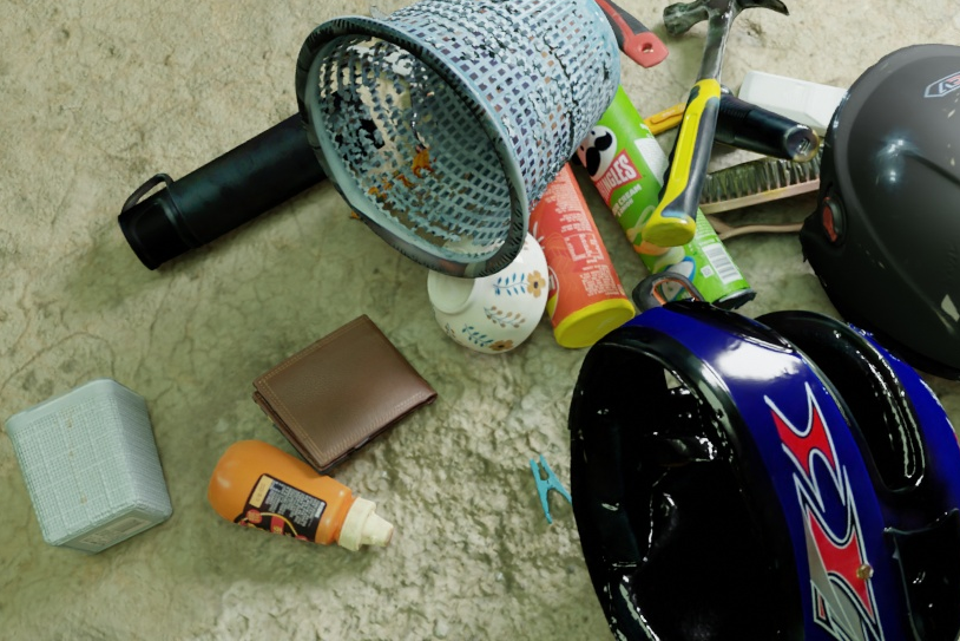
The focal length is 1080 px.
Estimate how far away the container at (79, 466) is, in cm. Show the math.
Opposite edges: (68, 391), (121, 542)
True size parallel to the image plane ≈ 13.0 cm
Size in pixels = √((121 − 68)² + (542 − 391)²) = 160 px
Depth = focal length × true size / size in pixels = 1080 × 13.0 / 160 = 87.8 cm
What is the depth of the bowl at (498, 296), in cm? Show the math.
Opposite edges: (434, 317), (549, 271)
True size parallel to the image plane ≈ 10.4 cm
Size in pixels = √((549 − 434)² + (317 − 271)²) = 124 px
Depth = focal length × true size / size in pixels = 1080 × 10.4 / 124 = 90.6 cm
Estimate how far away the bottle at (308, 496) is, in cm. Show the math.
Opposite edges: (213, 471), (393, 532)
True size parallel to the image plane ≈ 15.4 cm
Size in pixels = √((393 − 213)² + (532 − 471)²) = 190 px
Depth = focal length × true size / size in pixels = 1080 × 15.4 / 190 = 87.5 cm
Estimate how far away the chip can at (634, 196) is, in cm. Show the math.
Opposite edges: (607, 107), (735, 308)
True size parallel to the image plane ≈ 20.9 cm
Size in pixels = √((735 − 607)² + (308 − 107)²) = 238 px
Depth = focal length × true size / size in pixels = 1080 × 20.9 / 238 = 94.8 cm
